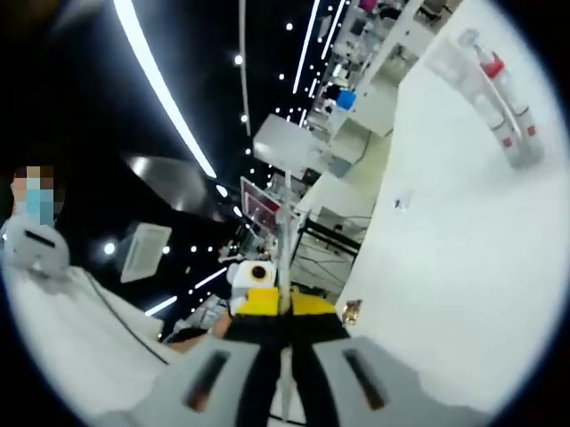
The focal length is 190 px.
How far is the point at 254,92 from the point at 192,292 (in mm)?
5773

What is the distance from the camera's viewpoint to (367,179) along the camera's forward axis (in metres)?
2.67

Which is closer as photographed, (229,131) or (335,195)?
(335,195)

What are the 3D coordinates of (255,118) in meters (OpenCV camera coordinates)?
(-0.775, -2.318, 4.185)

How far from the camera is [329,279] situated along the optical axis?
1.82m

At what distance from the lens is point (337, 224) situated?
7.032 ft

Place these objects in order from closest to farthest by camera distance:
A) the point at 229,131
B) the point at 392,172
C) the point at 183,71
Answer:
the point at 392,172 < the point at 183,71 < the point at 229,131

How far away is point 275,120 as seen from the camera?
4.48 meters

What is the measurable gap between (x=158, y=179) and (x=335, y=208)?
1729 mm

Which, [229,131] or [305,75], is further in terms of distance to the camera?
[305,75]

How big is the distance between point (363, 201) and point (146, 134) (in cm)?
278.8

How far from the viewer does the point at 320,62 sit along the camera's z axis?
446.9 cm

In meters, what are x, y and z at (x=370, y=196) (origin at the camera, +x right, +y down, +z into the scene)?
(1.105, -0.206, 2.259)

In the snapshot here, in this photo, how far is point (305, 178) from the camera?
185.95 inches

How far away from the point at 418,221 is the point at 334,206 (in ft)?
5.55

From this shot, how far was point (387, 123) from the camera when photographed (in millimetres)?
2226

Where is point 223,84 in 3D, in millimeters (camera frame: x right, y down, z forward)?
(-1059, -2129, 2462)

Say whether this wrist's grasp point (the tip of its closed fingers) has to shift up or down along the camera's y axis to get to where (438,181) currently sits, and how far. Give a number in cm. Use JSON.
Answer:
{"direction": "up", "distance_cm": 11.8}

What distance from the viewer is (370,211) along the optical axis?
2036 mm

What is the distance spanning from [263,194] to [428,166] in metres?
0.50

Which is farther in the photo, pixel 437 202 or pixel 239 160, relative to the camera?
pixel 239 160

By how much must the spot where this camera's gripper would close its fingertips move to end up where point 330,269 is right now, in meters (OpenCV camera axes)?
(0.454, 0.544, 1.722)

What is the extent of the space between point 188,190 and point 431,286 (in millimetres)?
769

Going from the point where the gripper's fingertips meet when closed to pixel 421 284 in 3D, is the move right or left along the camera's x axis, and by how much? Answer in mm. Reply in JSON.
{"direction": "right", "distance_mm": 206}

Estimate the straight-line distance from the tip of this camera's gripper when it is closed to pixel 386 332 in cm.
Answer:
24.5

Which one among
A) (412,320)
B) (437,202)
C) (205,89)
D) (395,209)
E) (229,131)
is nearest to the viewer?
(412,320)

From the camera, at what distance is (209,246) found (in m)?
4.99
